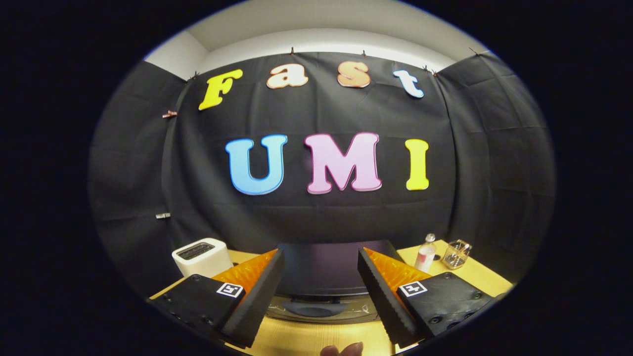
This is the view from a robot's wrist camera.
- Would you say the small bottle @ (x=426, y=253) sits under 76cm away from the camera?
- yes
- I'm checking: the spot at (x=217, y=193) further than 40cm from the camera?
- yes
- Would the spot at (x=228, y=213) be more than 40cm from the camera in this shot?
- yes
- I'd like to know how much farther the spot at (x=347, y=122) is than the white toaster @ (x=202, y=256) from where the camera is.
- 38.7cm
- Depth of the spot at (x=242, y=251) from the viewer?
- 74.5cm
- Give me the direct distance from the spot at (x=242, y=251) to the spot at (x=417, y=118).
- 130.2cm
